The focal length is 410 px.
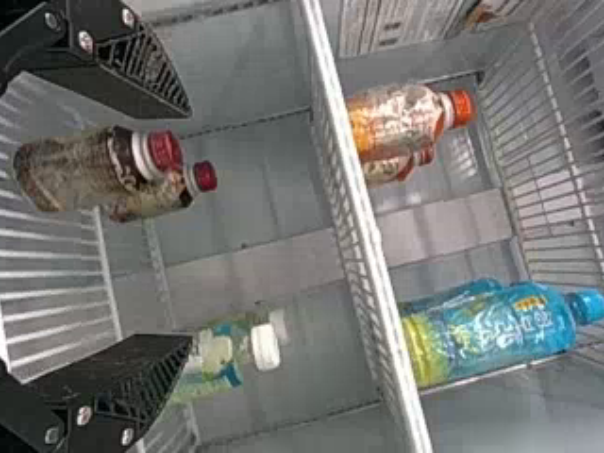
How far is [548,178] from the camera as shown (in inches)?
23.90

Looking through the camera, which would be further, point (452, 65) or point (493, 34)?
point (452, 65)

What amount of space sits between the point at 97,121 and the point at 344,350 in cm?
46.8

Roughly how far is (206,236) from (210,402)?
25.5cm

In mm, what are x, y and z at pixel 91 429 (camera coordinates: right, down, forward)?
(-61, 59, 124)

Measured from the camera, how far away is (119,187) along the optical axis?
0.374 meters

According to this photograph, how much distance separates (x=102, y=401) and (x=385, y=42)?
0.490 metres

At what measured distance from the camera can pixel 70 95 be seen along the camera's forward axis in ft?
1.537

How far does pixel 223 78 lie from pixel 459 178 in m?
0.403

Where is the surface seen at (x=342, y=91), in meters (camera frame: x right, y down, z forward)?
(0.062, -0.203, 0.611)

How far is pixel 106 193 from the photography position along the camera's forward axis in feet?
1.237

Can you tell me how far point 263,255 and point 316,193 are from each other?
131 mm

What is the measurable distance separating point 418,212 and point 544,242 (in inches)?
7.97

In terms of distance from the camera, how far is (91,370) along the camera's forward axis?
0.145 metres

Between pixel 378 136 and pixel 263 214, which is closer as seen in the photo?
pixel 378 136

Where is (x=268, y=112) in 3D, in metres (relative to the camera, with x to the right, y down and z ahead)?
(-0.049, -0.174, 0.629)

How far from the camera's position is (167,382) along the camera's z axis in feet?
0.537

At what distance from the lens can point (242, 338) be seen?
371 millimetres

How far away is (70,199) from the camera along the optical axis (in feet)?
1.233

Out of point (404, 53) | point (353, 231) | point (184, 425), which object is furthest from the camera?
point (184, 425)

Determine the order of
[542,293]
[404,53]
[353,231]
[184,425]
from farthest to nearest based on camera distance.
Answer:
[184,425] → [404,53] → [353,231] → [542,293]

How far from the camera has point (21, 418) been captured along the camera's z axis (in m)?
0.102

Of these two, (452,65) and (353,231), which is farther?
(452,65)
